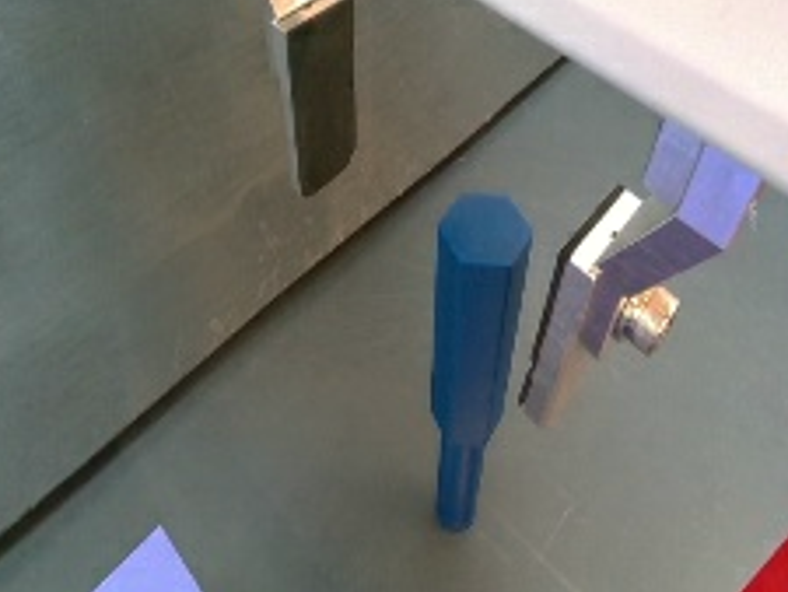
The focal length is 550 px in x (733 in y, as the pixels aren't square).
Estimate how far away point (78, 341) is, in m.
0.21
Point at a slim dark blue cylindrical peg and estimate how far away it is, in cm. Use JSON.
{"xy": [485, 243], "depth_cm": 12.8}
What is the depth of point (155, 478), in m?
0.22
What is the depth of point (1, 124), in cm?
19.8
